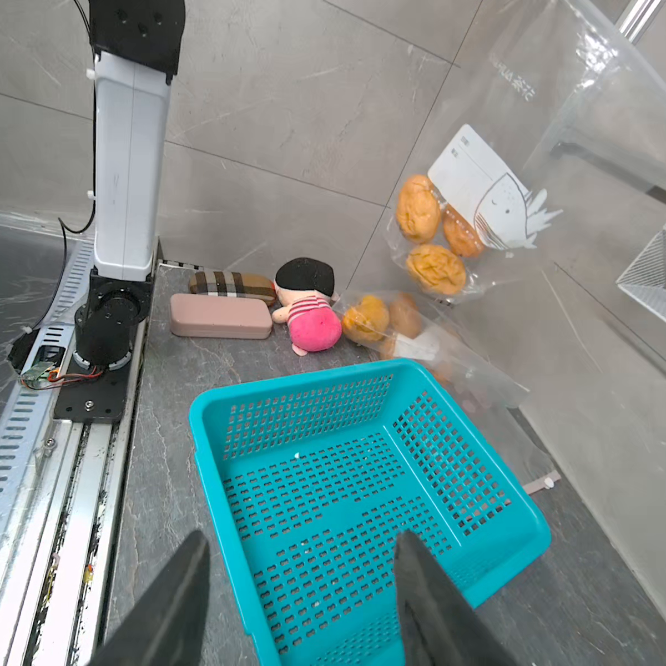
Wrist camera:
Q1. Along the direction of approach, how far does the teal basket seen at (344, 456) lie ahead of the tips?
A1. I'd say 32.9cm.

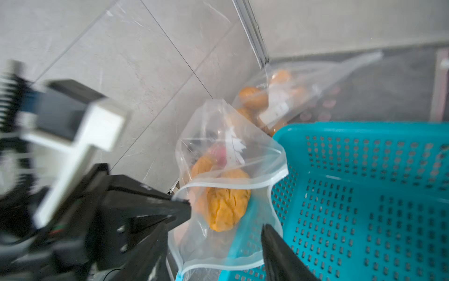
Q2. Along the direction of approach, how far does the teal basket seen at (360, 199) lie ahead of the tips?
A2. I'd say 12.7cm.

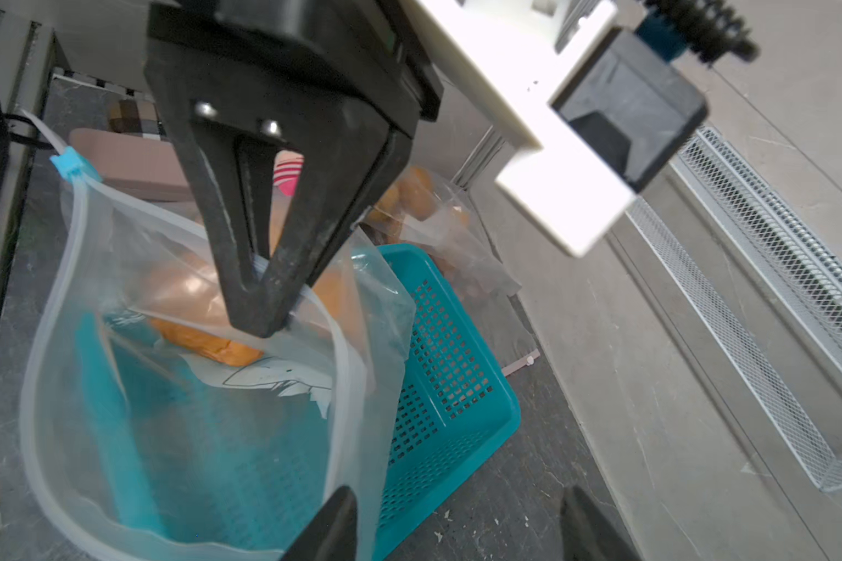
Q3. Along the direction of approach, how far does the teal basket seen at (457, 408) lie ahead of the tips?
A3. I'd say 30.6cm.

